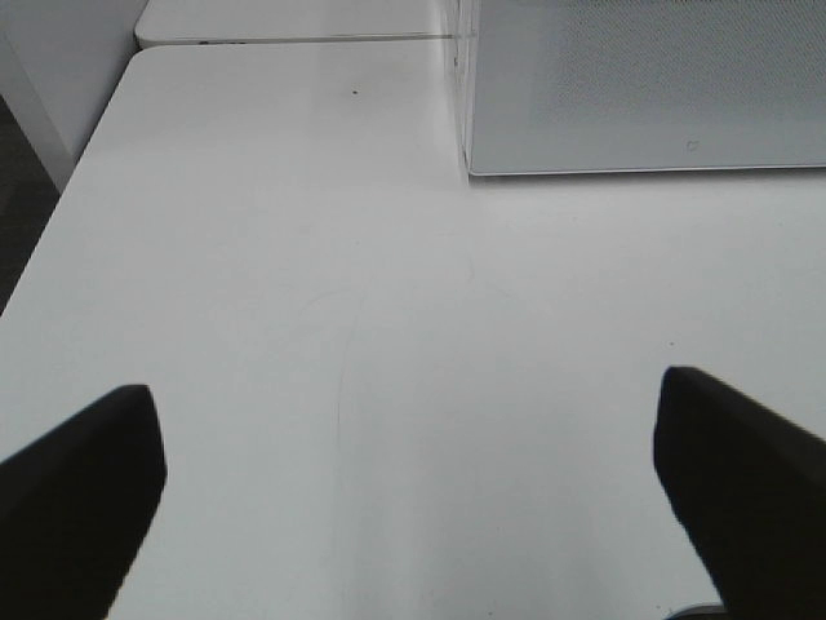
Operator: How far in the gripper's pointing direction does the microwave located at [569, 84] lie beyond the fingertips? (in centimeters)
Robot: 37.7 centimeters
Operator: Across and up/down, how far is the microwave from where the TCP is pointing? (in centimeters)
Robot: right: 12.0 centimeters; up: 4.2 centimeters
